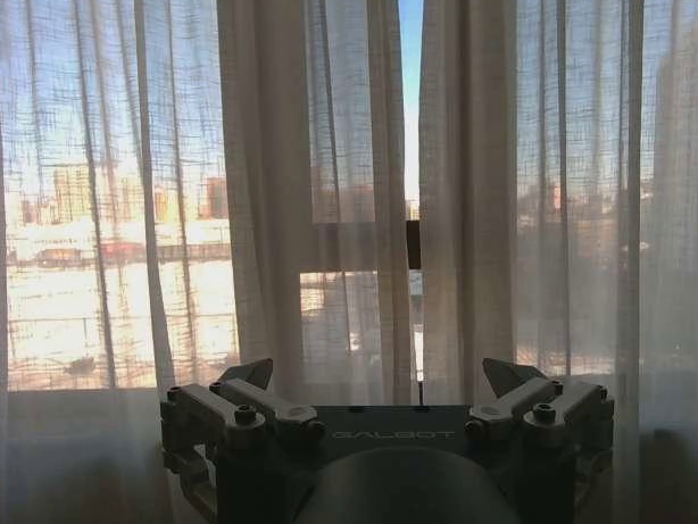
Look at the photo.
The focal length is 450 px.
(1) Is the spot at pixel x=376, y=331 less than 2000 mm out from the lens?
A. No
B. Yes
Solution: B. Yes
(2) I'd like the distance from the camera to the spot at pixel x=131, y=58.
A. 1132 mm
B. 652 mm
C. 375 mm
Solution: A. 1132 mm
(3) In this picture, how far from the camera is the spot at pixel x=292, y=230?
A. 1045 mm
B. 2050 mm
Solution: A. 1045 mm
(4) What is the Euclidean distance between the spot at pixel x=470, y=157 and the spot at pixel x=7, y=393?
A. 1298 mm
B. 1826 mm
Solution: A. 1298 mm
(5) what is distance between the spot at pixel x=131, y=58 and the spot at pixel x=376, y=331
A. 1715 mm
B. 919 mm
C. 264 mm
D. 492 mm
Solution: B. 919 mm
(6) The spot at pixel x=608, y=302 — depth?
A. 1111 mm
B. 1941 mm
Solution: A. 1111 mm
